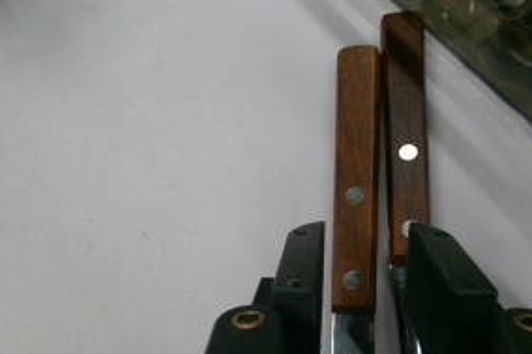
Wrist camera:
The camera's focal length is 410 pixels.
From the viewpoint of this photo, the brown wooden handle at (354, 257) is 0.11 m away.
